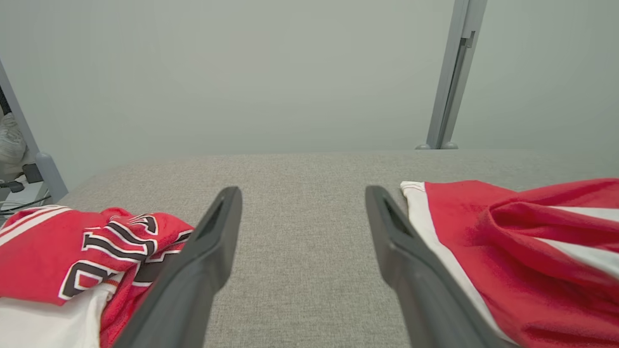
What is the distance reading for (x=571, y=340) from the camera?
0.191 metres

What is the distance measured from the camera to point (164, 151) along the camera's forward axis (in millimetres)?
781

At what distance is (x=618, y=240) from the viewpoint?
0.198 metres

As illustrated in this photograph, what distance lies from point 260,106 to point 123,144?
35.9cm

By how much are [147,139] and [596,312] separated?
838 mm

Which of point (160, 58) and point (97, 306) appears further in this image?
point (160, 58)

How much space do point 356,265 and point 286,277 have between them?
60mm

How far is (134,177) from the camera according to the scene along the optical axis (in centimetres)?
43.0

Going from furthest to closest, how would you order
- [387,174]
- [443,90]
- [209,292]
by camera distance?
1. [443,90]
2. [387,174]
3. [209,292]

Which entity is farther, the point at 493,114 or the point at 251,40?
the point at 493,114

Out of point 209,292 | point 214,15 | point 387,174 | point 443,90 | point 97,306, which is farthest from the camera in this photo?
point 443,90

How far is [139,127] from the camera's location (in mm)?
751

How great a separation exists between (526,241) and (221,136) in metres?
0.681

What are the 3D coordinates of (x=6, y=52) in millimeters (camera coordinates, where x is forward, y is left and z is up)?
(654, 662, 267)

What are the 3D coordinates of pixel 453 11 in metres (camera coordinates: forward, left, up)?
(0.641, -0.302, 0.341)

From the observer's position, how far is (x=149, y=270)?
24.3 cm

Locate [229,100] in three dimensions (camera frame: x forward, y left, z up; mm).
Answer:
(725, 183, 172)

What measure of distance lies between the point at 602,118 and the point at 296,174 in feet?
2.830

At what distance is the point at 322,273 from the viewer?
26.0 cm

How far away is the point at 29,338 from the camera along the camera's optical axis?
18.5 centimetres

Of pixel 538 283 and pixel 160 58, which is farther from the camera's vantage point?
pixel 160 58

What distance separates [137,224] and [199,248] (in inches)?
7.79

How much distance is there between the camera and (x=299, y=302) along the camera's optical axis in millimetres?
236
